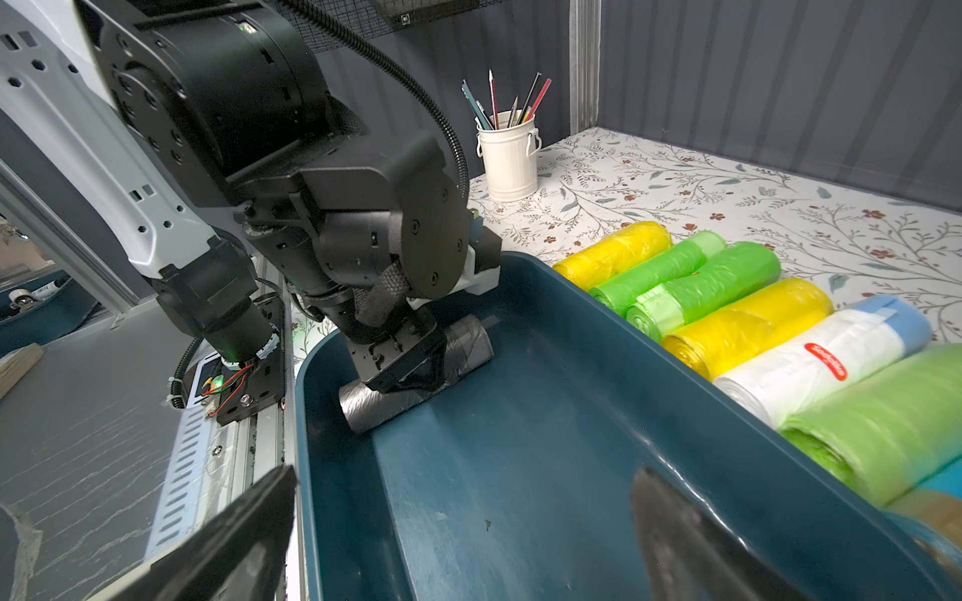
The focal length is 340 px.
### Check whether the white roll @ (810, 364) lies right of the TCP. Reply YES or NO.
YES

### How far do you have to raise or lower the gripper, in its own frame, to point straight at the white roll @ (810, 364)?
It's 2.3 inches down.

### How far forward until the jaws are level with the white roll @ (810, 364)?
Something like 5.1 inches.

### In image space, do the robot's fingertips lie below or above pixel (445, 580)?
The robot's fingertips appear above pixel (445, 580) in the 2D image.

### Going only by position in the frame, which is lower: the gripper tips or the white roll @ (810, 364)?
In the frame, the gripper tips appear lower than the white roll @ (810, 364).

